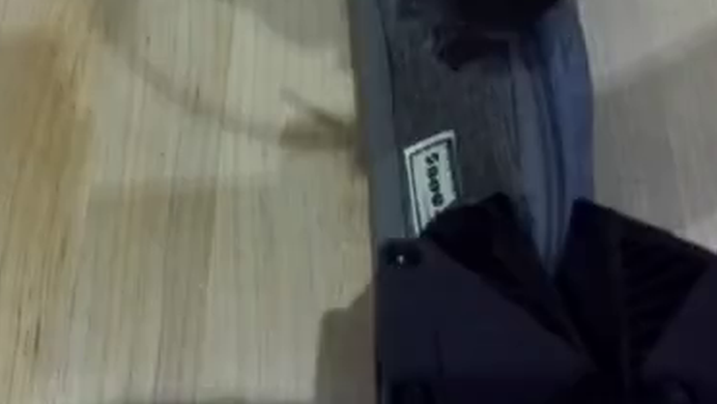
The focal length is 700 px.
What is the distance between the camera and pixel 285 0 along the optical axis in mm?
296

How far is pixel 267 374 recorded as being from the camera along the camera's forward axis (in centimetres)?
24.4

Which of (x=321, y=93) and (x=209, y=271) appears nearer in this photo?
(x=209, y=271)

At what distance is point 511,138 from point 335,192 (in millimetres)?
90

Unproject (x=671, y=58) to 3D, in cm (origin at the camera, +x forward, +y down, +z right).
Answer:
(30.3, -6.3, 13.7)

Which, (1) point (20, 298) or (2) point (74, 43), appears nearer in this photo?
(1) point (20, 298)

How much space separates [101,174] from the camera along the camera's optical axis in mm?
263

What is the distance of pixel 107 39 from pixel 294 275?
0.405ft

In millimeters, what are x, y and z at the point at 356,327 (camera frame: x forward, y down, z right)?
(252, 44, -1)

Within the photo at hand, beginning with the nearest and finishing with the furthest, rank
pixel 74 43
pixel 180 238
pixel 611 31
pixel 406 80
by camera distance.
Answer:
pixel 406 80 < pixel 180 238 < pixel 74 43 < pixel 611 31

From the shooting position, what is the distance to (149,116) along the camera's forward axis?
272mm

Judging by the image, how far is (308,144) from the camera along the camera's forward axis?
0.274 meters

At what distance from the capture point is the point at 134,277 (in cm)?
25.1

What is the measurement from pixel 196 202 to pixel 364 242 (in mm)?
64

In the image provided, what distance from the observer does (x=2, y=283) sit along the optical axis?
0.809 feet

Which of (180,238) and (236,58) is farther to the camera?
(236,58)

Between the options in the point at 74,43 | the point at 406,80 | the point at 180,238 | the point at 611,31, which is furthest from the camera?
the point at 611,31

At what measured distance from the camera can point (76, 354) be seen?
0.790ft

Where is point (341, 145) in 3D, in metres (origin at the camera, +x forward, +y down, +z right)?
(0.275, -0.022, -0.007)

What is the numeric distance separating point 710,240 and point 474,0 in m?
0.160

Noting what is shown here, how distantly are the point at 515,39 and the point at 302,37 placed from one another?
0.120 meters

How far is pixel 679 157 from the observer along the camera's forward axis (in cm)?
28.7

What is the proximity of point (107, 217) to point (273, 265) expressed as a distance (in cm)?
6.3
